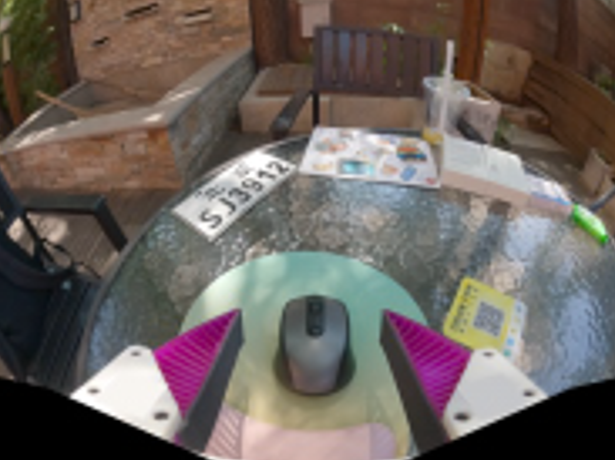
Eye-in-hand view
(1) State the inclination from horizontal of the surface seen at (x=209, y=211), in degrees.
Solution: ~0 degrees
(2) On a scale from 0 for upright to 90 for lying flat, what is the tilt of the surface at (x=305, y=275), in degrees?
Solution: ~89 degrees
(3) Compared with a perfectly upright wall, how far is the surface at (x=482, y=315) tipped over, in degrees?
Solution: ~90 degrees
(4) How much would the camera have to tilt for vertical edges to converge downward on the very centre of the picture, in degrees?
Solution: ~45 degrees
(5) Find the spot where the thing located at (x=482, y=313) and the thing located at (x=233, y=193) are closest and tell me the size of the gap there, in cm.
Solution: ~26.4 centimetres
